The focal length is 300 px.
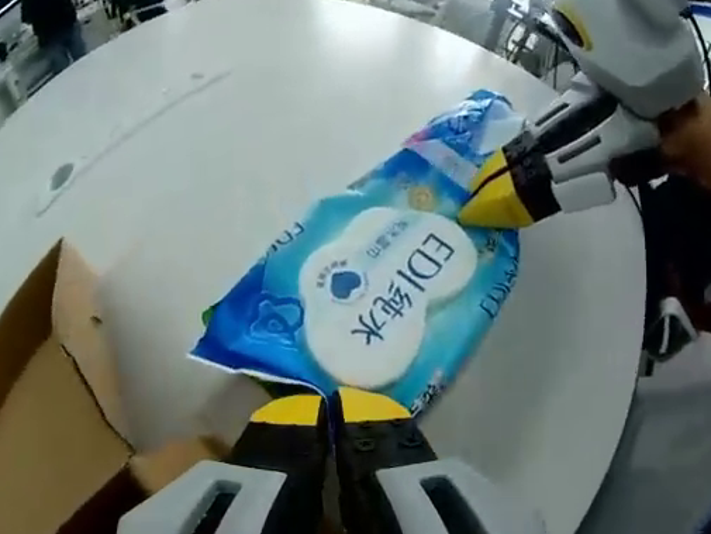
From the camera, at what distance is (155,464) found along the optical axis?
60 millimetres

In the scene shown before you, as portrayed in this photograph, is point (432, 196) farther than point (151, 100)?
No

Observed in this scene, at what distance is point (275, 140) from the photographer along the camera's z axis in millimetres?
235

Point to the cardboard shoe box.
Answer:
(34,417)

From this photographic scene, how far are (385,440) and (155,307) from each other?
16.2 cm

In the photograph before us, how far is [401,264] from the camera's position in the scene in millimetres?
149

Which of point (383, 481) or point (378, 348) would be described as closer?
point (383, 481)

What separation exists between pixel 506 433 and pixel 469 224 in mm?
135

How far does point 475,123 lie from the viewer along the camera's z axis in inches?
7.47

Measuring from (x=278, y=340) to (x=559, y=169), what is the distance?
15.4 cm

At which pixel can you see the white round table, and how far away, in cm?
(223, 106), 25.4 cm

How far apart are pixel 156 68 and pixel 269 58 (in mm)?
189

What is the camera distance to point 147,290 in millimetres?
163

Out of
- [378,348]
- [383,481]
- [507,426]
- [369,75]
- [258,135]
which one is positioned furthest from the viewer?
[369,75]

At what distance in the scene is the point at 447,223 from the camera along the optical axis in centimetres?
16.9

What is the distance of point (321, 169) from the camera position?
0.224 m

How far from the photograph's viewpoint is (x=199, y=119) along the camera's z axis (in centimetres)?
24.3

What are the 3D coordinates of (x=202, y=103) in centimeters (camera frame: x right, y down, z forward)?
(-16.4, -17.7, 25.5)

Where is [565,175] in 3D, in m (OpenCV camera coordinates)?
(0.101, -0.042, 0.111)
